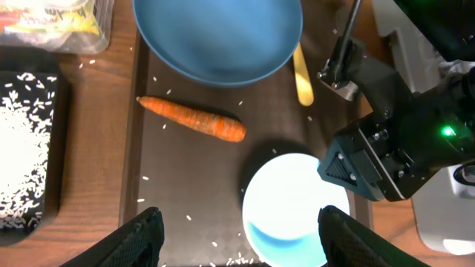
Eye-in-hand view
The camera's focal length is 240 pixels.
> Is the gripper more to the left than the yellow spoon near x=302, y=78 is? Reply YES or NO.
YES.
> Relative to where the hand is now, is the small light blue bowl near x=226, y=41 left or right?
left
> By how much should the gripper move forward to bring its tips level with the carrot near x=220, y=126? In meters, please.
0.181
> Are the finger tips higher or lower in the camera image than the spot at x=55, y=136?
Lower.
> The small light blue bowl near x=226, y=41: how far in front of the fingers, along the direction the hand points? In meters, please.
0.279
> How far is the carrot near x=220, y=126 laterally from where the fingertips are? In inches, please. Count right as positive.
-0.8
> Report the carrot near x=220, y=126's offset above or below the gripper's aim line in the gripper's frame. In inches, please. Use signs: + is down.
1.6
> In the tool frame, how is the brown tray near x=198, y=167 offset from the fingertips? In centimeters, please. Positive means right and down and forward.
-4.8, 9.0, 16.9
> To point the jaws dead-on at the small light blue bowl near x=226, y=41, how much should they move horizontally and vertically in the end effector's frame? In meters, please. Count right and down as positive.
-0.017, -0.041
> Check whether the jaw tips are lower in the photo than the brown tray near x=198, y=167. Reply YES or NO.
YES.
